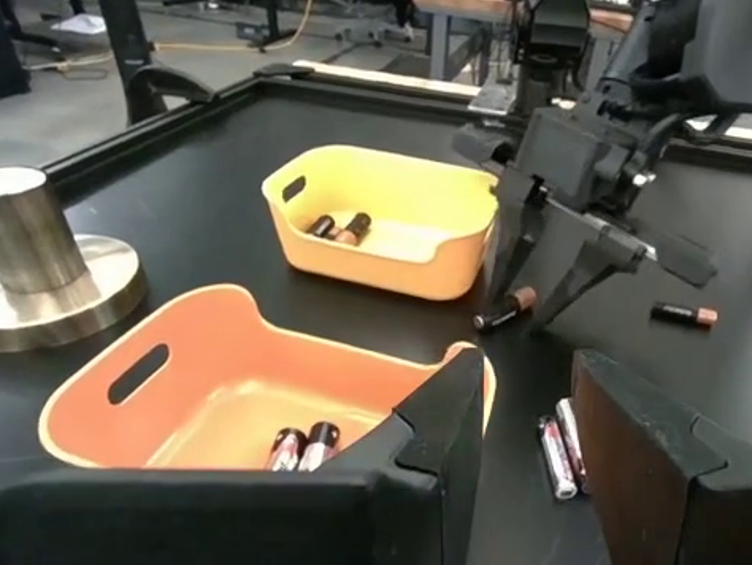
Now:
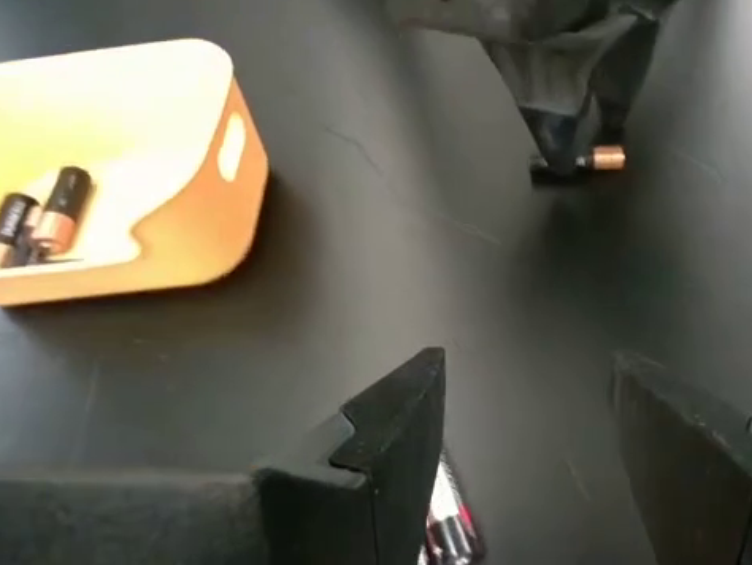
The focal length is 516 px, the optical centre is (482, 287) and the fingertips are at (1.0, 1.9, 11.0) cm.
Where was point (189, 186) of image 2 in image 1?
[477, 235]
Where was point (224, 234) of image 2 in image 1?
[467, 274]
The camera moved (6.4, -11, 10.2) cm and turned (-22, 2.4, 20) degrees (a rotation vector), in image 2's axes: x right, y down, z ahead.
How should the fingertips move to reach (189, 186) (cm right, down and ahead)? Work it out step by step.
In image 1: (477, 235)
Lens distortion: small
With the camera's turn undone = (477, 235) rotated by (22, -2.4, -20) degrees = (396, 30)
Parallax in x = 396 - 189 = 207 px
Pixels from centre = 396 - 482 = -86 px
Depth = (focal length * move right - pixels from centre * move ahead) / parallax = (516 * 6.4 - (-86) * 10.2) / 207 = (3302.4 - (-877.2)) / 207 = 4179.6 / 207 = 20.2 cm
Right of the camera = (x - centre x) * depth / focal length = (189 - 482) * 20.2 / 516 = -11.5 cm
Down from the camera = (y - centre y) * depth / focal length = (186 - 287) * 20.2 / 516 = -4.0 cm
From the fingertips = (right, down, depth) - fingertips = (-11.5, -4.0, 20.2) - (1.0, 1.9, 11.0) = (-12.5, -5.9, 9.2) cm
Would closing now pinch that exact spot? no
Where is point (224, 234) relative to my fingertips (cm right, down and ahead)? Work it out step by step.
In image 1: (467, 274)
Lens distortion: small
With the camera's turn undone = (467, 274) rotated by (22, -2.4, -20) degrees = (403, 78)
Parallax in x = 403 - 224 = 179 px
Pixels from centre = 403 - 482 = -79 px
Depth = (focal length * move right - pixels from centre * move ahead) / parallax = (516 * 6.4 - (-79) * 10.2) / 179 = (3302.4 - (-805.8)) / 179 = 4108.2 / 179 = 23.0 cm
Right of the camera = (x - centre x) * depth / focal length = (224 - 482) * 23.0 / 516 = -11.5 cm
Down from the camera = (y - centre y) * depth / focal length = (234 - 287) * 23.0 / 516 = -2.4 cm
From the fingertips = (right, down, depth) - fingertips = (-11.5, -2.4, 23.0) - (1.0, 1.9, 11.0) = (-12.5, -4.3, 12.0) cm
Would closing now pinch that exact spot? no
